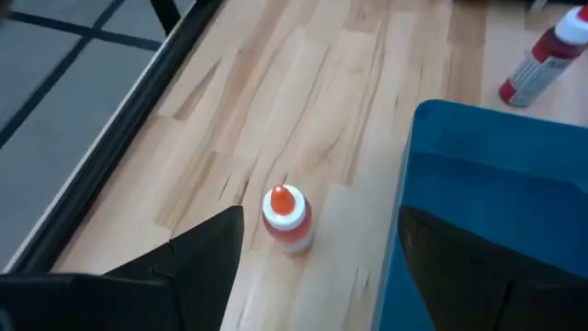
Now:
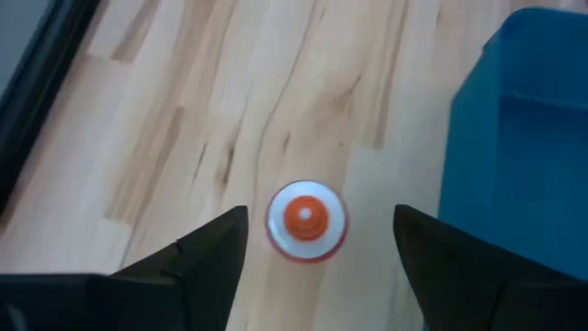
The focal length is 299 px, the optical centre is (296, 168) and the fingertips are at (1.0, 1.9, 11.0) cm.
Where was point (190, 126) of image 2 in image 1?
[219, 165]
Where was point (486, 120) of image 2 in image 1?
[406, 165]
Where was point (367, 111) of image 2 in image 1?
[343, 161]
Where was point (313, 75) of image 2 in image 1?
[307, 135]
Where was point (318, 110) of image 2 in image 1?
[309, 158]
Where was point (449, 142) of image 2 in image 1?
[398, 184]
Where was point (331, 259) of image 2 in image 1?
[311, 258]
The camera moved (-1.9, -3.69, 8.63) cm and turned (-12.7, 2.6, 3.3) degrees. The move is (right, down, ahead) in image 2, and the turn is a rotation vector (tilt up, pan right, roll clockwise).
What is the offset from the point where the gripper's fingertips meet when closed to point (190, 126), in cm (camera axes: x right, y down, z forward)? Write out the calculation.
Same point in image 1: (219, 165)
Lens distortion: small
Without the rotation = (219, 165) rotated by (12.7, -2.6, -3.3) degrees = (200, 102)
Shift in y = 102 - 126 = -24 px
Pixels from centre = 102 - 168 = -66 px
Depth = (focal length * move down - pixels from centre * move ahead) / shift = (299 * (-3.69) - (-66) * 8.63) / (-24) = (-1103.31 - (-569.58)) / (-24) = -533.73 / (-24) = 22.2 cm
Right of the camera = (x - centre x) * depth / focal length = (190 - 296) * 22.2 / 299 = -7.9 cm
Down from the camera = (y - centre y) * depth / focal length = (126 - 168) * 22.2 / 299 = -3.1 cm
From the fingertips = (right, down, depth) - fingertips = (-7.9, -3.1, 22.2) - (1.0, 1.9, 11.0) = (-8.9, -5.0, 11.2) cm
Between the fingers? no
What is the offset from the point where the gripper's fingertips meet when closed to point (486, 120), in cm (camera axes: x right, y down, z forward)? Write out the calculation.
Same point in image 1: (406, 165)
Lens distortion: small
Without the rotation = (406, 165) rotated by (12.7, -2.6, -3.3) degrees = (391, 92)
Shift in x = 391 - 486 = -95 px
Pixels from centre = 391 - 296 = 95 px
Depth = (focal length * move right - pixels from centre * move ahead) / shift = (299 * (-1.9) - 95 * 8.63) / (-95) = (-568.1 - 819.85) / (-95) = -1387.95 / (-95) = 14.6 cm
Right of the camera = (x - centre x) * depth / focal length = (486 - 296) * 14.6 / 299 = 9.3 cm
Down from the camera = (y - centre y) * depth / focal length = (120 - 168) * 14.6 / 299 = -2.3 cm
From the fingertips = (right, down, depth) - fingertips = (9.3, -2.3, 14.6) - (1.0, 1.9, 11.0) = (8.3, -4.2, 3.6) cm
Between the fingers? no
